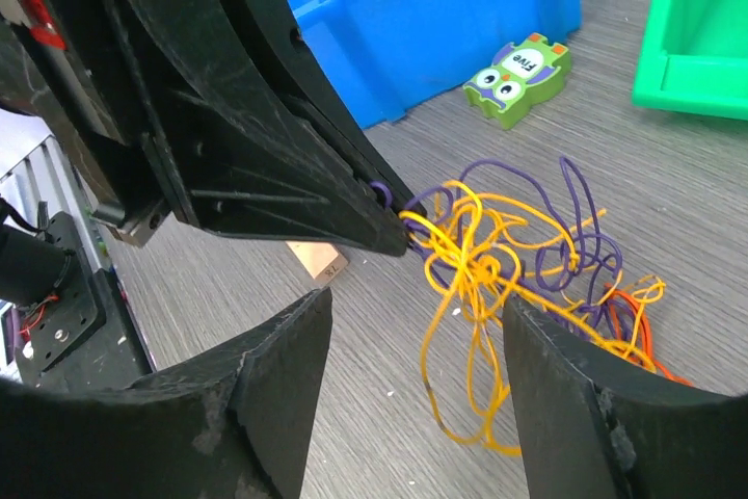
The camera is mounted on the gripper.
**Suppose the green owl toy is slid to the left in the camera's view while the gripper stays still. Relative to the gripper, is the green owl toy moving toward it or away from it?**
toward it

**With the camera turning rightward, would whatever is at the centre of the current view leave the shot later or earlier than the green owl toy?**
earlier

